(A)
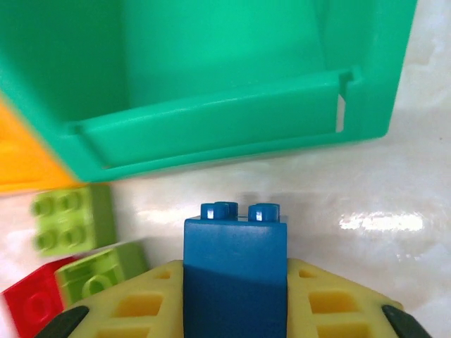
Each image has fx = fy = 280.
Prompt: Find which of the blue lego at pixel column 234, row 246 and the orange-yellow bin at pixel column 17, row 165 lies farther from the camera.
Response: the orange-yellow bin

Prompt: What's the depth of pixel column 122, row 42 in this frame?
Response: approx. 0.145 meters

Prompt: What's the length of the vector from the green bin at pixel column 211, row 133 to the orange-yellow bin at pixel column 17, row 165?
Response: approx. 0.085 meters

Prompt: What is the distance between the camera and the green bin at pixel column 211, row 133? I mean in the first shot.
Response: approx. 0.098 meters

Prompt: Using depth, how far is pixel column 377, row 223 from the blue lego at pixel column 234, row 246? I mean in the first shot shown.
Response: approx. 0.073 meters

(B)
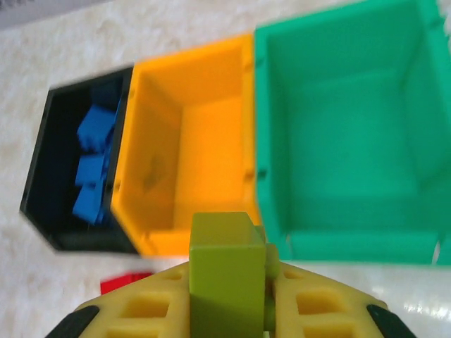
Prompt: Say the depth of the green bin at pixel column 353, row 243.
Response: approx. 0.185 meters

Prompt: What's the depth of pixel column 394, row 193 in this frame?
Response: approx. 0.219 meters

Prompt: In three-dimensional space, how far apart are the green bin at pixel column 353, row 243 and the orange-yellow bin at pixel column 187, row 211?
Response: approx. 0.160 meters

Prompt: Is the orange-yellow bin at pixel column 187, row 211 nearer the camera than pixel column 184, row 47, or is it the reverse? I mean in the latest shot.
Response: the orange-yellow bin at pixel column 187, row 211

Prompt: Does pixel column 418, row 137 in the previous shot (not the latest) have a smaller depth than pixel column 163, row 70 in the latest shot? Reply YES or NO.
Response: YES

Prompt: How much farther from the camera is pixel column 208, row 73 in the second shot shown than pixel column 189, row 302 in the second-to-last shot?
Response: 0.196 meters

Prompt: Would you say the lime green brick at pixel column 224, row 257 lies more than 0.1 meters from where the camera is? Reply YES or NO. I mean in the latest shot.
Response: NO

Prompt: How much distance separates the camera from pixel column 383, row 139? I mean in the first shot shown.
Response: approx. 0.120 meters

